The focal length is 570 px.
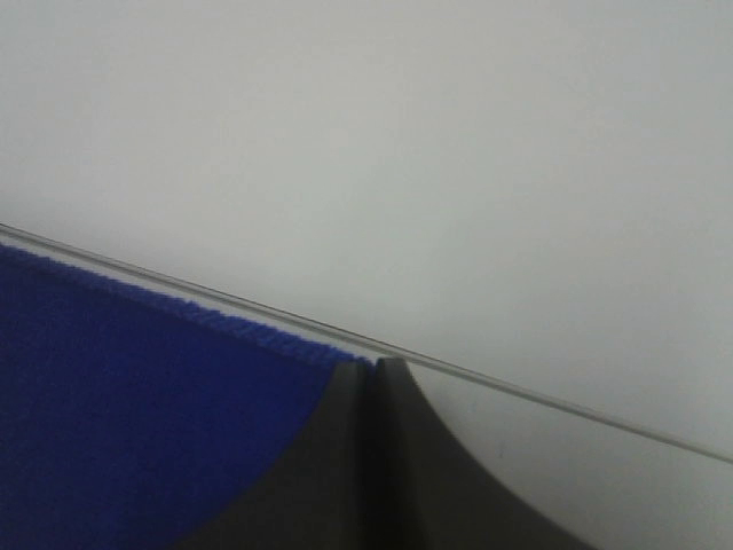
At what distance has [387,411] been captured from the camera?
95 millimetres

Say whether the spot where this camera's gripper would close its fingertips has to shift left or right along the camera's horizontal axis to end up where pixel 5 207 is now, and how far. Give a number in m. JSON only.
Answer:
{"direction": "left", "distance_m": 0.132}

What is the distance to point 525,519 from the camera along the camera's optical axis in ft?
0.215

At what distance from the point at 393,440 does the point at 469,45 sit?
22.0 centimetres

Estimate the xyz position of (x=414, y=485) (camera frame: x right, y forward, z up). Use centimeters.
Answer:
(0.6, 7.4, -3.0)

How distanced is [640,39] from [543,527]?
264mm

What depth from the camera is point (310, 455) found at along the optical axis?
81 millimetres

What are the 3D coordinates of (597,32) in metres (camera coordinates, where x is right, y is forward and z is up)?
(0.107, 0.269, 0.103)

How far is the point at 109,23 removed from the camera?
264mm

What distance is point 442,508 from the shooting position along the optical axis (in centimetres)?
6.8

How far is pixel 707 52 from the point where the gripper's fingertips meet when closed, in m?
0.245

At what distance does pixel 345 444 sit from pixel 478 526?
0.026 metres

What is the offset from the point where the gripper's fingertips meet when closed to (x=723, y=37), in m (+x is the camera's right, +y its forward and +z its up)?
(0.167, 0.151, 0.133)

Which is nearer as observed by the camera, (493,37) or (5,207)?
(5,207)

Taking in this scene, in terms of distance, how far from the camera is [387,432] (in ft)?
0.297

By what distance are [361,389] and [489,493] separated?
35 millimetres

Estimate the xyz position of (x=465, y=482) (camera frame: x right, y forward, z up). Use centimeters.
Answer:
(1.3, 7.4, -2.9)

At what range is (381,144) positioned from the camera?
0.229 metres

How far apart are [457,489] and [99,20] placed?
271 mm

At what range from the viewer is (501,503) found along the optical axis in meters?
0.069

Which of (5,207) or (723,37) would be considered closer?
(5,207)

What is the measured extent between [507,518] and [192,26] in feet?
0.848

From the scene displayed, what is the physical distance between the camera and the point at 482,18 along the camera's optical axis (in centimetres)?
27.4
